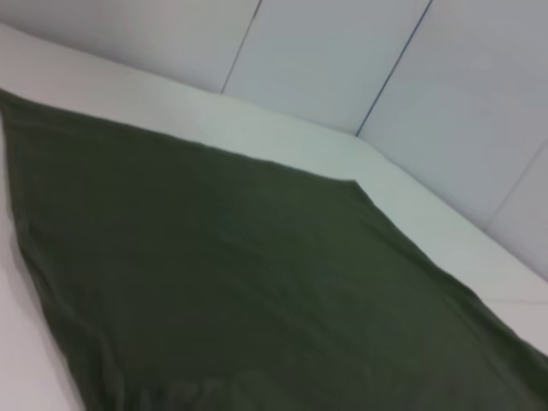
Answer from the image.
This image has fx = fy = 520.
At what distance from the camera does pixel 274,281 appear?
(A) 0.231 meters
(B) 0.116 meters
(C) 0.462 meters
(C)
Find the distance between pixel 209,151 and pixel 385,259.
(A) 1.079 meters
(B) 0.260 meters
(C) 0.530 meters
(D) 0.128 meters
(B)
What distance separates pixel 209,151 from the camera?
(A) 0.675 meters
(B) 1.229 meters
(A)
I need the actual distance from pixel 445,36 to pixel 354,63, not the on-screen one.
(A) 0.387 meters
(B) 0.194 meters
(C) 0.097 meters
(B)
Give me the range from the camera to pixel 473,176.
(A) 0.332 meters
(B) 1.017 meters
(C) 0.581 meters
(B)
